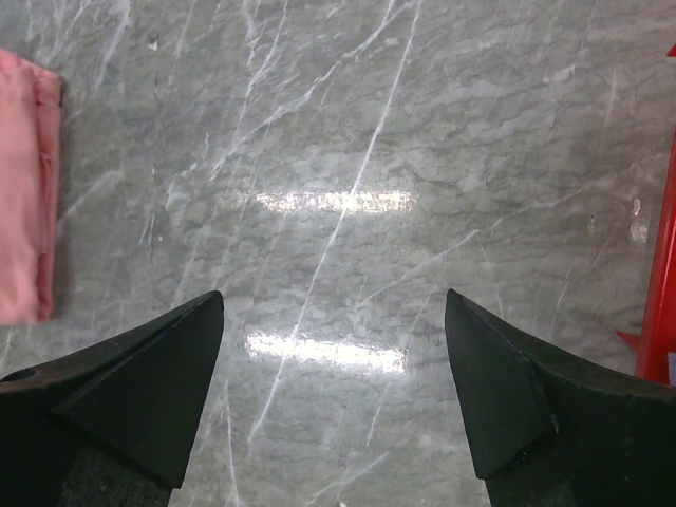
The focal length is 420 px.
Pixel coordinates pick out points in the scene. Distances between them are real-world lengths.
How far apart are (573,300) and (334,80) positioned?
0.204 metres

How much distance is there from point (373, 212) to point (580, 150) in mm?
125

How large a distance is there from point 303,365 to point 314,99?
18.6 centimetres

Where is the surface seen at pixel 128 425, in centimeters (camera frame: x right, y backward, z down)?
(-4.5, -8.6, 3.6)

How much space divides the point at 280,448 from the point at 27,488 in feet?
0.850

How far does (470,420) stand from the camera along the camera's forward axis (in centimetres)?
11.6

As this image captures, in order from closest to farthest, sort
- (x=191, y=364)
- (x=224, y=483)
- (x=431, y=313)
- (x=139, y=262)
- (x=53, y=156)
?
1. (x=191, y=364)
2. (x=431, y=313)
3. (x=224, y=483)
4. (x=139, y=262)
5. (x=53, y=156)

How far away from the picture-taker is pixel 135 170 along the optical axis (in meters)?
0.346

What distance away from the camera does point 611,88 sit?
0.225 metres

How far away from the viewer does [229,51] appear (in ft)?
1.022

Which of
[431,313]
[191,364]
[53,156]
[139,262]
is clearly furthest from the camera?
[53,156]

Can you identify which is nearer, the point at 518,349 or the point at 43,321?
the point at 518,349

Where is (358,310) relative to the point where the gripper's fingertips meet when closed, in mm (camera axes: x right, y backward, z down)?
(14, -128, 21)

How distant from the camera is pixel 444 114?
25.7 centimetres

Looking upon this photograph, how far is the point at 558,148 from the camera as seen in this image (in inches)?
9.23

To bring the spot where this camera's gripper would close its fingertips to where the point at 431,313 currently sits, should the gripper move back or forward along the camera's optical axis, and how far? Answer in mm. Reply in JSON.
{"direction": "forward", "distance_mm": 111}

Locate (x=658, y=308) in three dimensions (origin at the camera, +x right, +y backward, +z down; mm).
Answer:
(118, -155, 22)

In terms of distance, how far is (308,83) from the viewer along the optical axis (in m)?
0.289

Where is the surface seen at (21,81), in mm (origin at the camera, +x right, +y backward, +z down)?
(-277, -351, -145)

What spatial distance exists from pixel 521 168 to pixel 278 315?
0.187 meters

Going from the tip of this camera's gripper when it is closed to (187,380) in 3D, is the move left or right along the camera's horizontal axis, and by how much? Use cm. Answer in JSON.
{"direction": "left", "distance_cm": 3.9}

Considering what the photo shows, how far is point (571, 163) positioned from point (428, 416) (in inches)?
6.86

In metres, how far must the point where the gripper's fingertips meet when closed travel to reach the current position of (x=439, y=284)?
0.127

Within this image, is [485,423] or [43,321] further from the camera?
[43,321]

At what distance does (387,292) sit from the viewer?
0.271m

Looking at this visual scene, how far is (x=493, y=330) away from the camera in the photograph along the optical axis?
104 millimetres

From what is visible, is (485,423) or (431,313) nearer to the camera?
(485,423)
